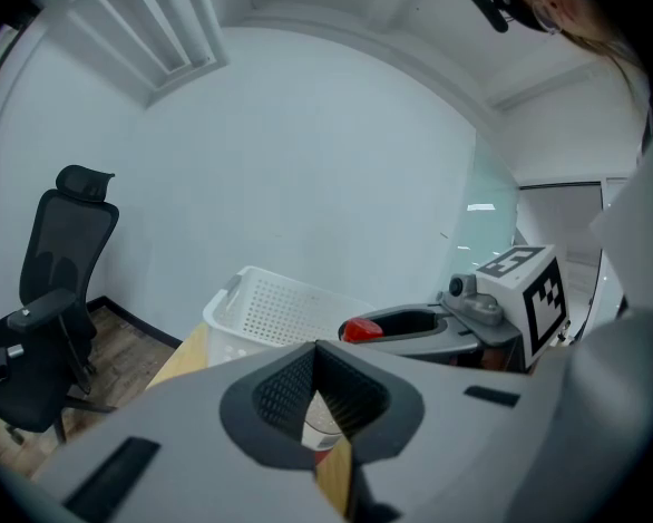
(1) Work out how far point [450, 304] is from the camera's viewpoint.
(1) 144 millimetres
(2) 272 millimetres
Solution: 1
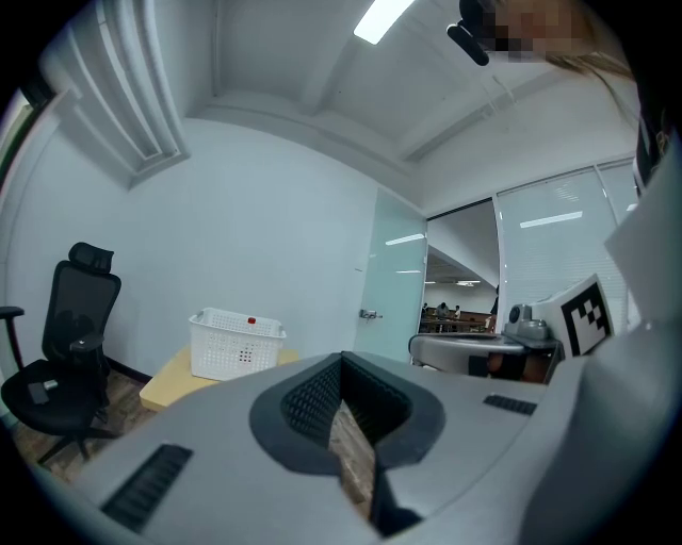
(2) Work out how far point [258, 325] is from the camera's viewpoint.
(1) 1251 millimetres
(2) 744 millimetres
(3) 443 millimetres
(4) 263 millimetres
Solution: 2
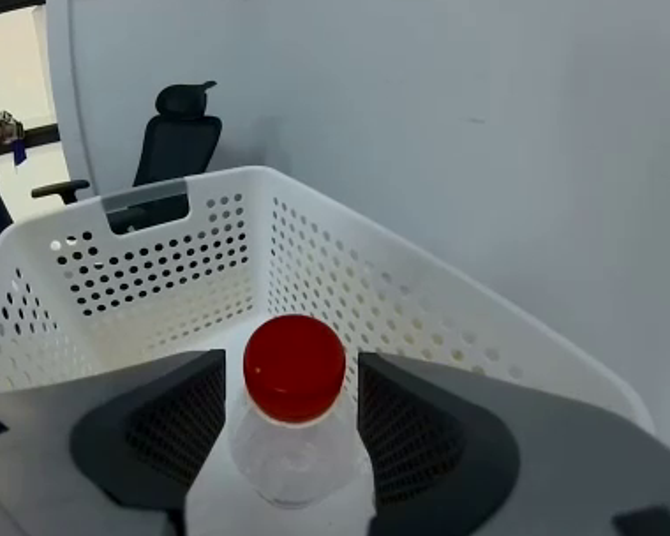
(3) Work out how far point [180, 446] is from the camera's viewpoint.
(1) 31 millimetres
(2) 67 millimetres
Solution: 2
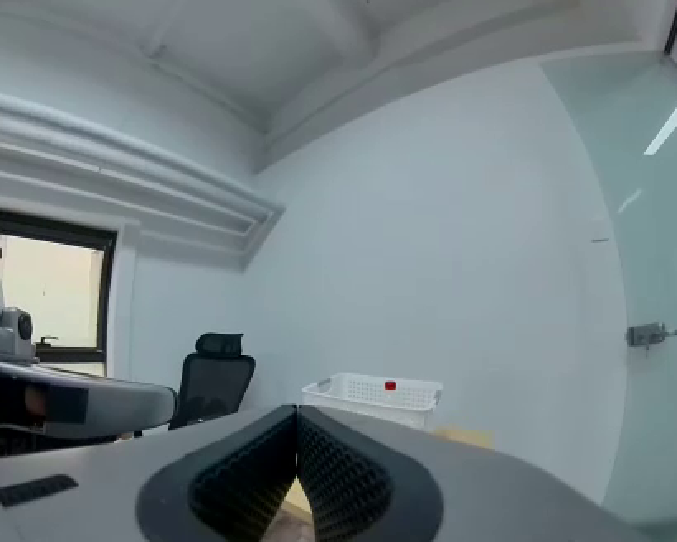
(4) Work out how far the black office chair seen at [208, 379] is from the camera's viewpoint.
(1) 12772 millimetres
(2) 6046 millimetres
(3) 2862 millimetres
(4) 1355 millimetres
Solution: 4
